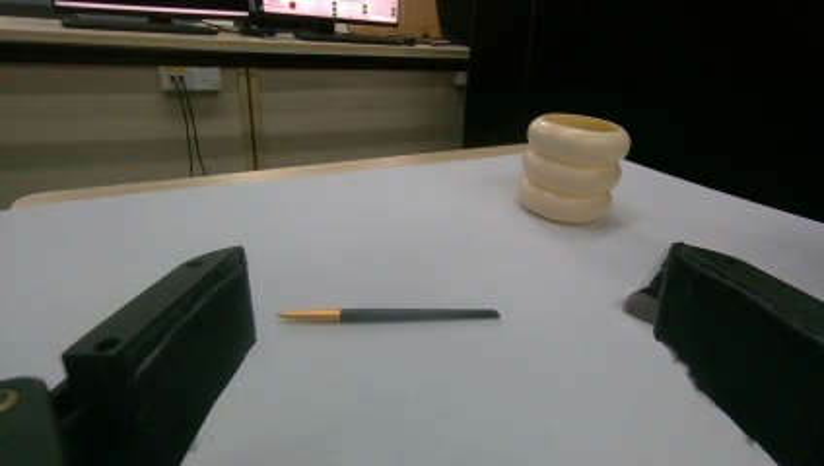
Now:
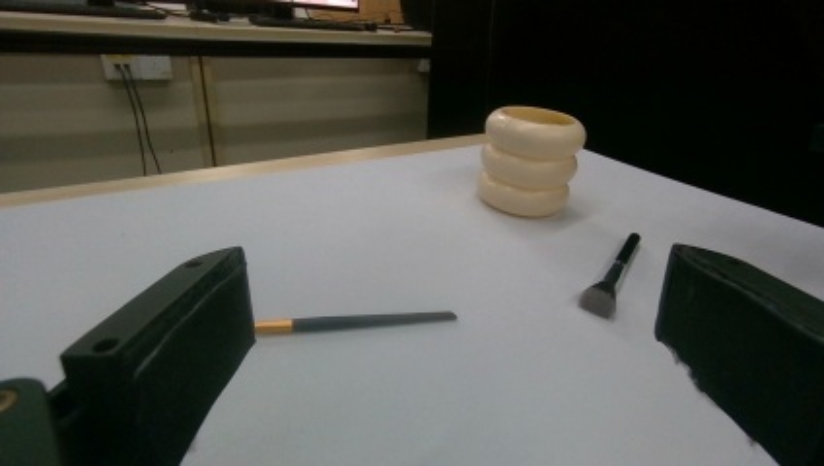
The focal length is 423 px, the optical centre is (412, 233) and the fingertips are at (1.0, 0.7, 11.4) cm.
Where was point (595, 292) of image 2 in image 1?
[641, 297]
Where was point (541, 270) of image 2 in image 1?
[583, 275]
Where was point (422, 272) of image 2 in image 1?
[463, 272]
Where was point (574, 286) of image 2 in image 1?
[618, 291]
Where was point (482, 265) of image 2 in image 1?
[524, 267]
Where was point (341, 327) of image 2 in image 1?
[385, 319]
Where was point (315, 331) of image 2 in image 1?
[361, 322]
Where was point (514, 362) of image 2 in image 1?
[557, 361]
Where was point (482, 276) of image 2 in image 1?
[524, 278]
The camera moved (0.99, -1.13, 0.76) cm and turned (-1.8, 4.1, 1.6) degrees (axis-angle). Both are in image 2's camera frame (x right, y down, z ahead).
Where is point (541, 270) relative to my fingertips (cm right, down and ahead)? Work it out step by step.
Match in image 1: (583, 275)
Lens distortion: small
With the camera's turn undone = (583, 275) rotated by (1.8, -4.1, -1.6) degrees = (549, 256)
Parallax in y = 256 - 270 = -14 px
Pixels from centre = 256 - 233 = 23 px
Depth = (focal length · move down - pixels from centre · move ahead) / parallax = (423 · (-1.13) - 23 · 0.76) / (-14) = (-477.99 - 17.48) / (-14) = -495.47 / (-14) = 35.4 cm
Right of the camera = (x - centre x) · depth / focal length = (541 - 412) · 35.4 / 423 = 10.8 cm
Down from the camera = (y - centre y) · depth / focal length = (270 - 233) · 35.4 / 423 = 3.1 cm
Offset = (right, down, depth) - fingertips = (10.8, 3.1, 35.4) - (1.0, 0.7, 11.4) = (9.8, 2.4, 24.0) cm
Between the fingers? no
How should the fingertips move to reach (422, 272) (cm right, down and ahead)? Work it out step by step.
Match in image 1: (463, 272)
Lens distortion: small
With the camera's turn undone = (463, 272) rotated by (1.8, -4.1, -1.6) degrees = (433, 257)
Parallax in y = 257 - 272 = -15 px
Pixels from centre = 257 - 233 = 24 px
Depth = (focal length · move down - pixels from centre · move ahead) / parallax = (423 · (-1.13) - 24 · 0.76) / (-15) = (-477.99 - 18.24) / (-15) = -496.23 / (-15) = 33.1 cm
Right of the camera = (x - centre x) · depth / focal length = (422 - 412) · 33.1 / 423 = 0.8 cm
Down from the camera = (y - centre y) · depth / focal length = (272 - 233) · 33.1 / 423 = 3.1 cm
Offset = (right, down, depth) - fingertips = (0.8, 3.1, 33.1) - (1.0, 0.7, 11.4) = (-0.2, 2.4, 21.7) cm
Between the fingers? no
